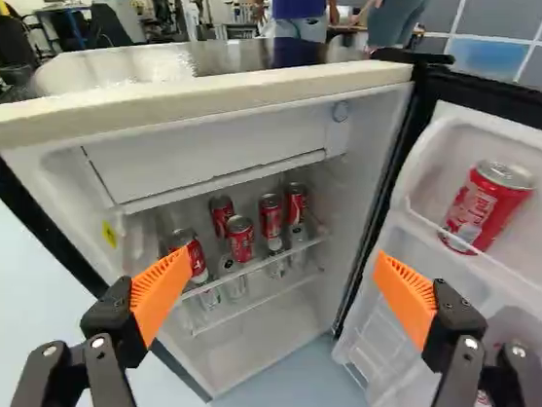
In this photo, of the fridge at [208, 97] and the can at [240, 240], the one closer to the camera is the fridge.
In this photo, of the surface at [310, 89] and the surface at [442, 204], the one closer to the camera is the surface at [310, 89].
In this photo, of the surface at [108, 236] and the surface at [208, 335], the one closer to the camera is the surface at [108, 236].
In this photo, of the surface at [137, 164] and the surface at [33, 219], the one closer to the camera is the surface at [33, 219].
The 3D distance between the fridge at [208, 97] and the surface at [53, 191] comes to one hundred fifty-eight millimetres.
